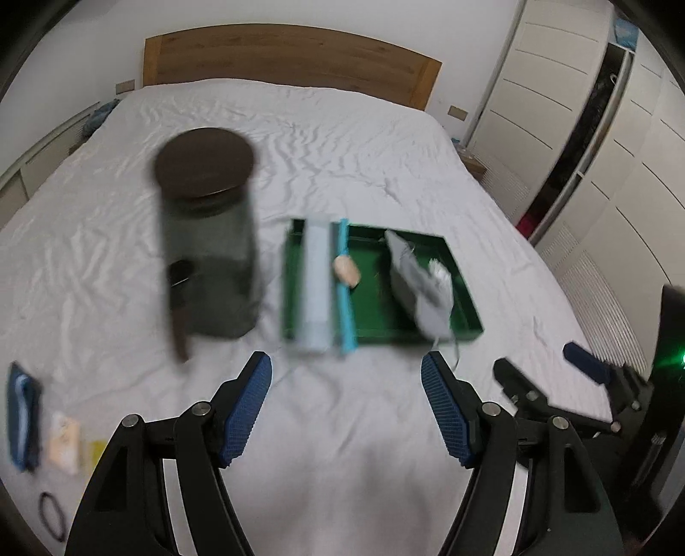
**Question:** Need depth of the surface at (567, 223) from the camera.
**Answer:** 1029 mm

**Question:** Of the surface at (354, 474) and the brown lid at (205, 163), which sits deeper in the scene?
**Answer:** the surface at (354, 474)

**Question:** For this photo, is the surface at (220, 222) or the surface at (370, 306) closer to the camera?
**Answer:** the surface at (220, 222)

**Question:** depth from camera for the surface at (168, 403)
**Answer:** 229 mm

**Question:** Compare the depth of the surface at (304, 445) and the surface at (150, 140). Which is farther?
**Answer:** the surface at (150, 140)

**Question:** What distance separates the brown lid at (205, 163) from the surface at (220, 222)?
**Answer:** 45 mm

